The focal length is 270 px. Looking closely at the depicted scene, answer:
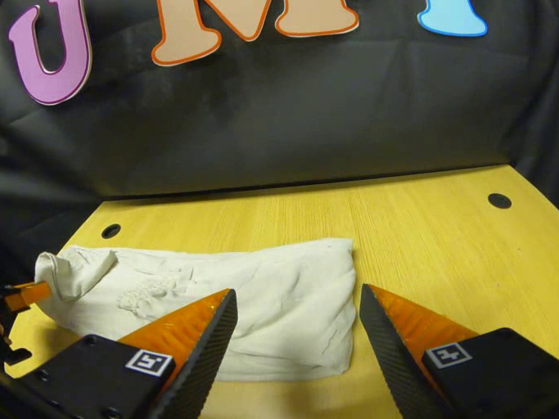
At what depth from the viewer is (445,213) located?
1.375ft

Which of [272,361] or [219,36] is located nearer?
[272,361]

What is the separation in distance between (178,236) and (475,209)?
23.58 inches

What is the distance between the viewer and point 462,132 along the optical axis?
0.43 m

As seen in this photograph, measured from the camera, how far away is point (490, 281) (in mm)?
279

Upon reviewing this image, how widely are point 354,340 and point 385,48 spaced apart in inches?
20.38

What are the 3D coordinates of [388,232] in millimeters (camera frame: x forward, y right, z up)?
(420, 185, -49)

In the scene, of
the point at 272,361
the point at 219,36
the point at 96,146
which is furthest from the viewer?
the point at 96,146

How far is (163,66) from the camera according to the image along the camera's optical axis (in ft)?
1.22

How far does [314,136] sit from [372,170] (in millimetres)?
154

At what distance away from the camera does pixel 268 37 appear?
0.35 metres

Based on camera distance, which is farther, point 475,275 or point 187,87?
point 187,87

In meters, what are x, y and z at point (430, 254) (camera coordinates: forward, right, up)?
(0.357, 0.232, -0.087)

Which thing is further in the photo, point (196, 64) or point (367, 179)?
point (367, 179)

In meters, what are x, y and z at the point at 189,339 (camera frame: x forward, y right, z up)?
(0.100, -0.041, -0.067)

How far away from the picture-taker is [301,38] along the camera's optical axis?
1.172 feet

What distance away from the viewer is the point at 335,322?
0.859 feet

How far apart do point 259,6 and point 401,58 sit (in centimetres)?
27.4

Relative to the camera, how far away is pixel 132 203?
673 mm

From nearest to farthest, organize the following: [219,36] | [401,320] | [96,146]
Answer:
[401,320], [219,36], [96,146]

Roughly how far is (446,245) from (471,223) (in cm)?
8.1

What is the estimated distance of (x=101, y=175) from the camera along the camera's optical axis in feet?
1.82

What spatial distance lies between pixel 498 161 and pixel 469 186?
151 mm
